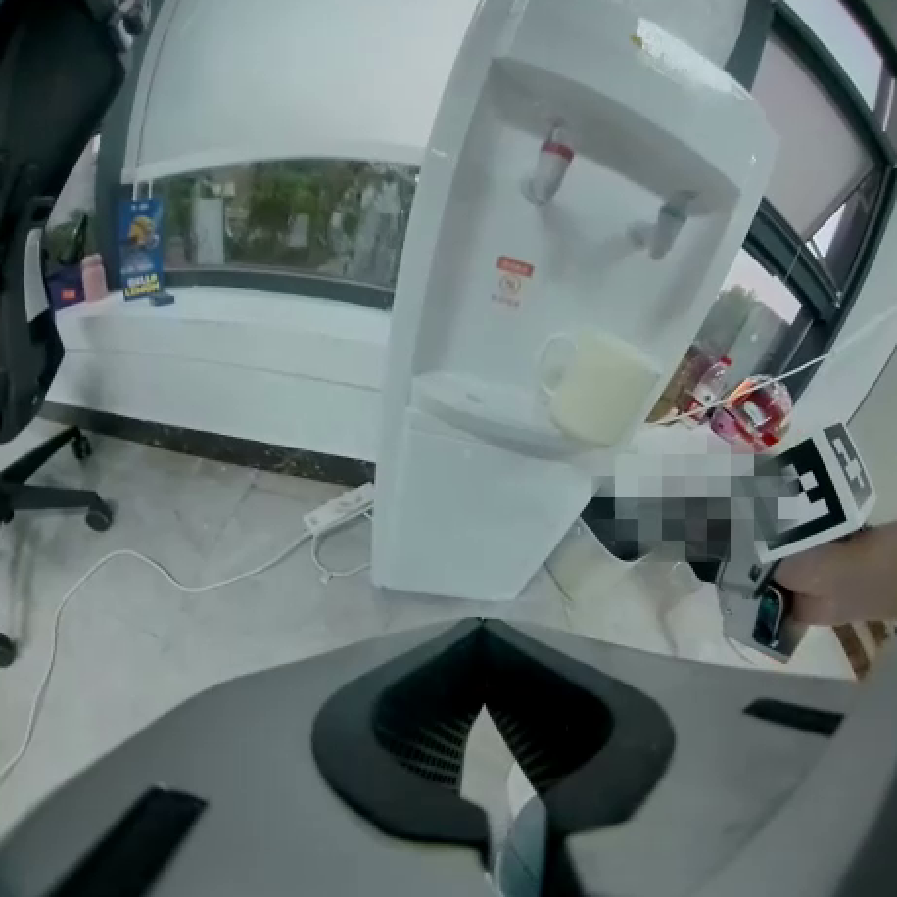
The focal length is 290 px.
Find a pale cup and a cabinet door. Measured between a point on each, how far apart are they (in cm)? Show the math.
Pale cup: pixel (598, 384), depth ≈ 24.9 cm
Cabinet door: pixel (455, 512), depth ≈ 42.7 cm
Difference in the image plane ≈ 19.7 cm
Depth difference = 42.7 - 24.9 = 17.8 cm
Total distance = √(difference in the image plane² + depth difference²) = √(19.7² + 17.8²) = 26.6 cm
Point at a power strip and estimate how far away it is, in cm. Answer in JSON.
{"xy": [339, 504], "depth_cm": 65.7}
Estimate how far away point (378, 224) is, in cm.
65.5
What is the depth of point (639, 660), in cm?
6.7
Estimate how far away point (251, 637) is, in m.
0.416
